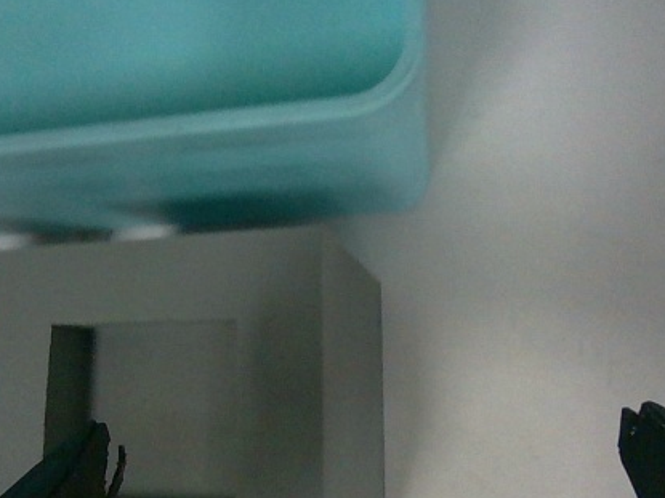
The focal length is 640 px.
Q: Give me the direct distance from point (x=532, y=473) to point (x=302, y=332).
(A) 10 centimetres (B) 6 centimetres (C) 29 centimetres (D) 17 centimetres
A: A
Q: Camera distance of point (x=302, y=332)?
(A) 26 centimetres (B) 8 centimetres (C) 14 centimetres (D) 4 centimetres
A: C
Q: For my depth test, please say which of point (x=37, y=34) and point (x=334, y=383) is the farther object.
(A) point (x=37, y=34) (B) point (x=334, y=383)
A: A
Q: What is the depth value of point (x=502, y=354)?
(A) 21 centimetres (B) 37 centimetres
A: A
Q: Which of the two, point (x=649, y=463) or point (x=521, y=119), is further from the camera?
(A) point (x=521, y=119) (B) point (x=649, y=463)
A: A
